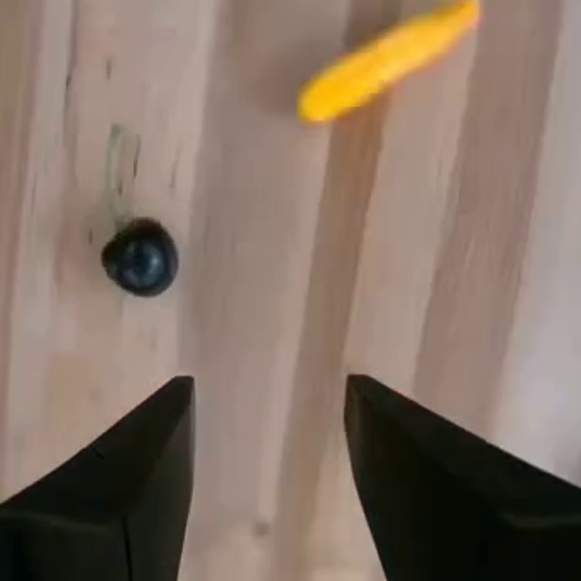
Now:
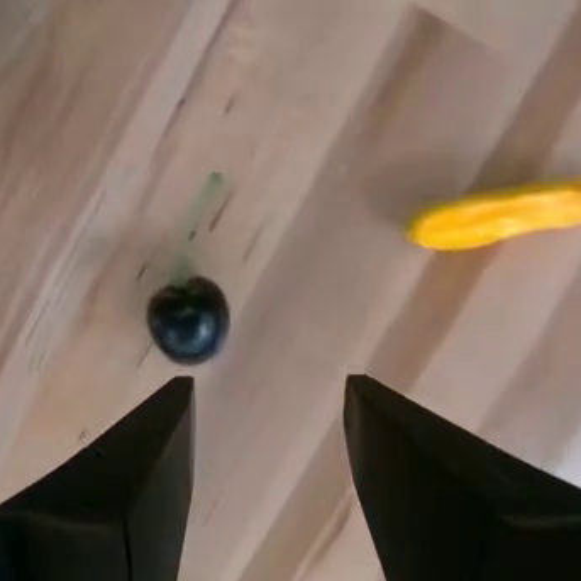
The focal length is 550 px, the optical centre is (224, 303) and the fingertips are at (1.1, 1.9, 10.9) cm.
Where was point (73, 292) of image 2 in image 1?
[41, 275]
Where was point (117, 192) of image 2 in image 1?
[45, 177]
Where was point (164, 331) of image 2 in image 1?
[123, 273]
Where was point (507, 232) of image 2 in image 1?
[385, 77]
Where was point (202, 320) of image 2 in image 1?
[149, 252]
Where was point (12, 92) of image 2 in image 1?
out of view
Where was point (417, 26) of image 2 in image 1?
out of view
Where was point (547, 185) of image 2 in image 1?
[405, 20]
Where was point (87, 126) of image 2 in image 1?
out of view
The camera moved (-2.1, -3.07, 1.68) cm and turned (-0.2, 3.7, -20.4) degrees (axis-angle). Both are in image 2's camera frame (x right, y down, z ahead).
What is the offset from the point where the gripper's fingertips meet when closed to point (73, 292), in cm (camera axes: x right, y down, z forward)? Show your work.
In image 1: (41, 275)
Lens distortion: small
Without the rotation = (41, 275) rotated by (0.2, -3.7, 20.4) degrees = (24, 203)
Disparity in y = 203 - 292 = -89 px
Pixels from centre = 203 - 303 = -100 px
Depth = (focal length * move down - pixels from centre * move ahead) / disparity = (550 * (-3.07) - (-100) * 1.68) / (-89) = (-1688.5 - (-168)) / (-89) = -1520.5 / (-89) = 17.1 cm
Right of the camera = (x - centre x) * depth / focal length = (73 - 224) * 17.1 / 550 = -4.7 cm
Down from the camera = (y - centre y) * depth / focal length = (292 - 303) * 17.1 / 550 = -0.3 cm
From the fingertips = (right, down, depth) - fingertips = (-4.7, -0.3, 17.1) - (1.1, 1.9, 10.9) = (-5.8, -2.2, 6.2) cm
Between the fingers? no
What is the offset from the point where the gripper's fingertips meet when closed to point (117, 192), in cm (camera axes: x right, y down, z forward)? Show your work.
In image 1: (45, 177)
Lens distortion: small
Without the rotation = (45, 177) rotated by (0.2, -3.7, 20.4) degrees = (63, 110)
Disparity in y = 110 - 192 = -82 px
Pixels from centre = 110 - 303 = -193 px
Depth = (focal length * move down - pixels from centre * move ahead) / disparity = (550 * (-3.07) - (-193) * 1.68) / (-82) = (-1688.5 - (-324.24)) / (-82) = -1364.26 / (-82) = 16.6 cm
Right of the camera = (x - centre x) * depth / focal length = (117 - 224) * 16.6 / 550 = -3.2 cm
Down from the camera = (y - centre y) * depth / focal length = (192 - 303) * 16.6 / 550 = -3.4 cm
From the fingertips = (right, down, depth) - fingertips = (-3.2, -3.4, 16.6) - (1.1, 1.9, 10.9) = (-4.3, -5.3, 5.7) cm
Between the fingers? no
